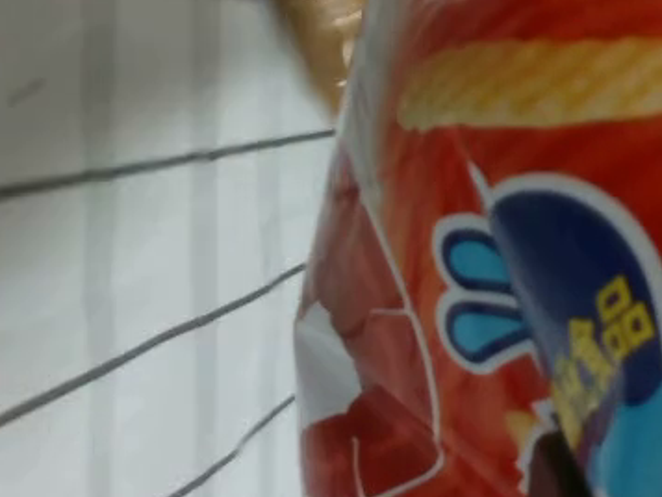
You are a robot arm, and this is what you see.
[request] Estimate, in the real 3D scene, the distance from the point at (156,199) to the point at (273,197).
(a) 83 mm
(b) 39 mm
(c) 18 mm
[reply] (a) 83 mm
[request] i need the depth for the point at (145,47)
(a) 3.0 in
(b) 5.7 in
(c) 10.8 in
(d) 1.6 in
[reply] (c) 10.8 in
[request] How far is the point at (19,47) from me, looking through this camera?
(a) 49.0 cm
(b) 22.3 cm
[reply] (b) 22.3 cm
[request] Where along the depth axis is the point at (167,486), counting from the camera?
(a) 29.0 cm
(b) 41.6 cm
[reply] (a) 29.0 cm
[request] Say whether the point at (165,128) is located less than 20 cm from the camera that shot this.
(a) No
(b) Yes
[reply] (a) No
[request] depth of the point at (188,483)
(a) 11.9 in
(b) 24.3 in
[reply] (a) 11.9 in
